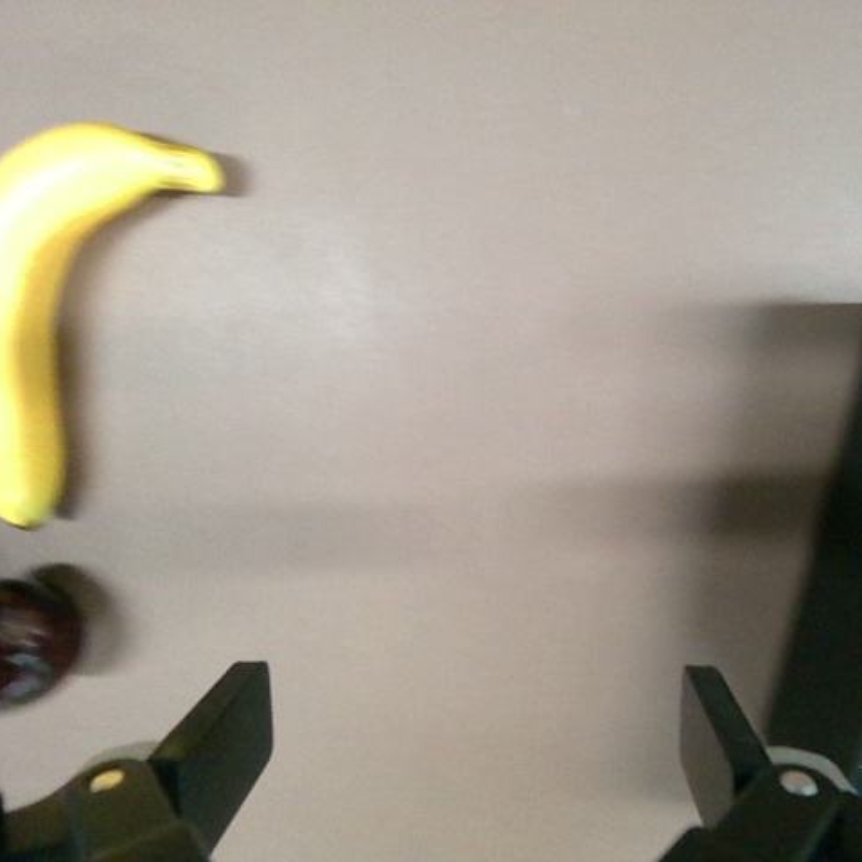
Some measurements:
Operator check: the banana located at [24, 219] left or right of TCP?
Answer:
left
Operator check: the small dark purple fruit left or right of TCP?
Answer:
left
How much more forward travel do the fingers need to be level with the small dark purple fruit? Measure in inches.
Answer:
about 5.4 inches
What is the up/down distance the TCP must travel in the tool frame to align with the banana? Measure in inches.
Answer:
up by 5.5 inches
Along the gripper's pointing direction, would the banana lie beyond a 10 inches advance? (yes/no)
Answer:
no
